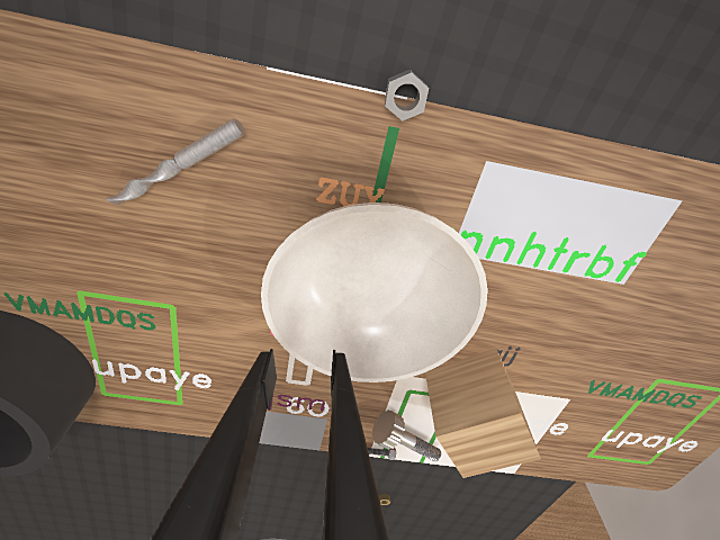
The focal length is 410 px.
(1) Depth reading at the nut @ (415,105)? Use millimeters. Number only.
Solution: 167
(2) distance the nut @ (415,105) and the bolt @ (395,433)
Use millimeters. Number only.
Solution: 206
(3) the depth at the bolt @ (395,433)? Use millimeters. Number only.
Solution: 271
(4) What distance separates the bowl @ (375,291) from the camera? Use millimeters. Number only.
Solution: 224
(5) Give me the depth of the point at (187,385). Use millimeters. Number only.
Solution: 275
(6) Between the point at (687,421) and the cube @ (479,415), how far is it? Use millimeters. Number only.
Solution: 187
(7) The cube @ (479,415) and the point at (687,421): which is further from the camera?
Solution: point at (687,421)
